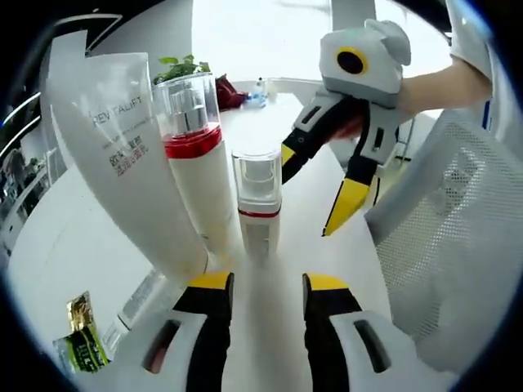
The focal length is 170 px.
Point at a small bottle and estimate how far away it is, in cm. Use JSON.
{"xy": [257, 171], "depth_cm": 9.6}
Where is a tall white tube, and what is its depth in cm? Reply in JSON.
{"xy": [136, 175], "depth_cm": 5.9}
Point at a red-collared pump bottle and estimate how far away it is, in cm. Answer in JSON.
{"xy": [185, 101], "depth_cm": 8.4}
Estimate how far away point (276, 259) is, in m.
0.174
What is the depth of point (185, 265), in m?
0.100
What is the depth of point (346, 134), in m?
0.165
